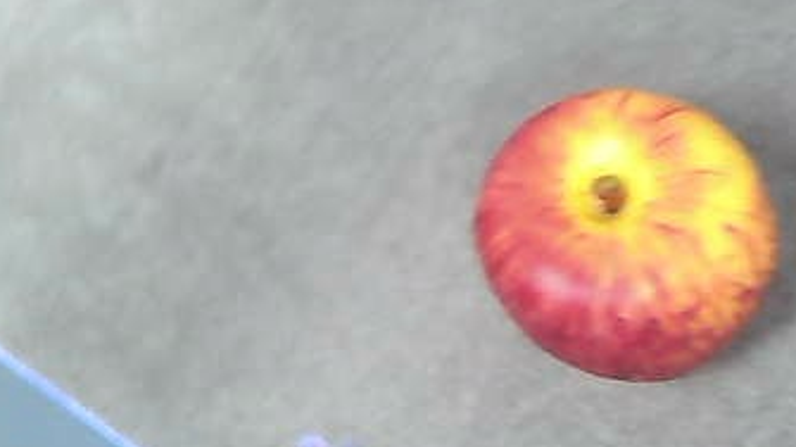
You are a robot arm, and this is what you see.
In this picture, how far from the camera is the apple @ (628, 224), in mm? about 252 millimeters
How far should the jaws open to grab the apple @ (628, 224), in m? about 0.072 meters
